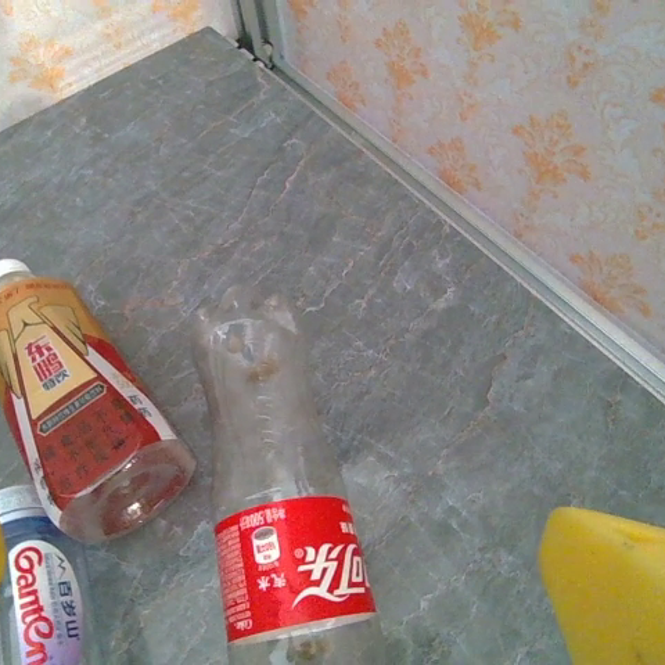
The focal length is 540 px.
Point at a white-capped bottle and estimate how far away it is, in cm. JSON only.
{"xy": [79, 416], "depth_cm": 25.0}
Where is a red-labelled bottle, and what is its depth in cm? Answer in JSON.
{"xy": [293, 567], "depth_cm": 20.5}
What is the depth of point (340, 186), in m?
0.389
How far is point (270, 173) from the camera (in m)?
0.407
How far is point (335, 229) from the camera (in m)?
0.369
